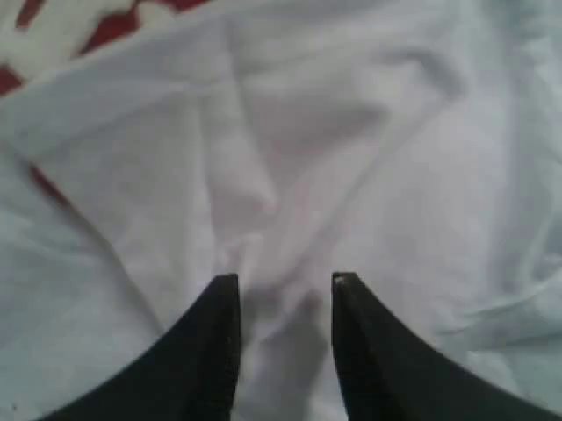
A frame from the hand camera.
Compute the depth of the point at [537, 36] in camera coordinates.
Roughly 15.6 cm

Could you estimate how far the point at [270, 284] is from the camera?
Roughly 16.6 cm

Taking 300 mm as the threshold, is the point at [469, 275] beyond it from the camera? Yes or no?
No

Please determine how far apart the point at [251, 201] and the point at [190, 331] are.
Roughly 8.2 cm

